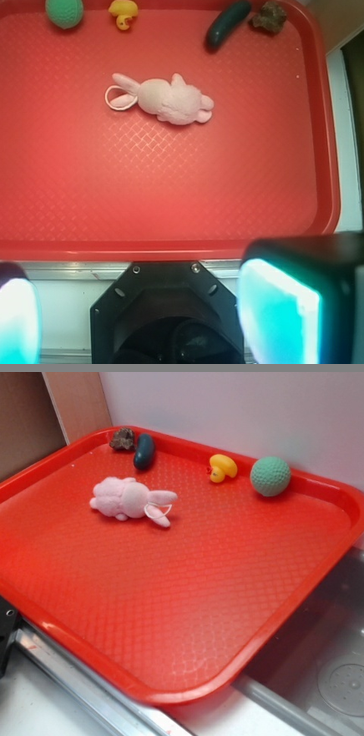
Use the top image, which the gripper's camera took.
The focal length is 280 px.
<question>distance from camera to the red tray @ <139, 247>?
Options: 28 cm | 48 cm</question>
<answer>28 cm</answer>
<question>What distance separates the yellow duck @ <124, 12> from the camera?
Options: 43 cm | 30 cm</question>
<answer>30 cm</answer>
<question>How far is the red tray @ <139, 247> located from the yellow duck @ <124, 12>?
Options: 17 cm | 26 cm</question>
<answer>26 cm</answer>
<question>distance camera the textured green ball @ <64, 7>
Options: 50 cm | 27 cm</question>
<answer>27 cm</answer>
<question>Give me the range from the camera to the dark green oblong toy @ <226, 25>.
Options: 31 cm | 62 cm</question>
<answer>31 cm</answer>
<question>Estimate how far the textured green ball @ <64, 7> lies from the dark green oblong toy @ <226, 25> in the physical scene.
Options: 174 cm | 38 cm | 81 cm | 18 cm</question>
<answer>18 cm</answer>
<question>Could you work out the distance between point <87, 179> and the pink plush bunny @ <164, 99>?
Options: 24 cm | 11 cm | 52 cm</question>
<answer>11 cm</answer>
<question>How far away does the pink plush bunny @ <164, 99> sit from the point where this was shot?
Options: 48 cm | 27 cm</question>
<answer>27 cm</answer>
